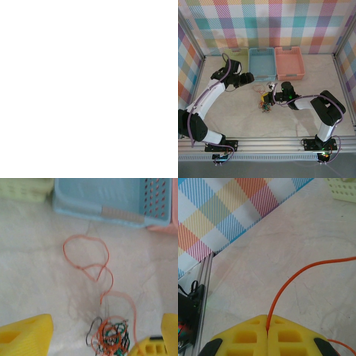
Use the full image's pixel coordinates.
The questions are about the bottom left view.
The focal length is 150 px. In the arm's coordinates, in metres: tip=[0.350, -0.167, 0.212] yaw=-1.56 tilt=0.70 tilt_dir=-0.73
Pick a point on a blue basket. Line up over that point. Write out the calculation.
Blue basket: at (100, 192)
Spot straight below the gripper: (51, 290)
Offset right in the picture ~ 0.090 m
Offset up in the picture ~ 0.190 m
Picture right, in the arm's axes = (cos(yaw), sin(yaw)) = (cos(-1.56), sin(-1.56)) = (0.011, -1.000)
Picture up, in the arm's axes = (-sin(yaw), cos(yaw)) = (1.000, 0.011)
Move = offset right * picture right + offset up * picture up = 0.090 * (0.011, -1.000) + 0.190 * (1.000, 0.011) = (0.191, -0.088) m
Goal = tip + move = (0.350, -0.167) + (0.191, -0.088) = (0.541, -0.255) m
Distance to move = sqrt(0.191**2 + (-0.088)**2) = 0.210 m
Lined up before moving (within 0.02 m)? 0.210 >= 0.02, so no
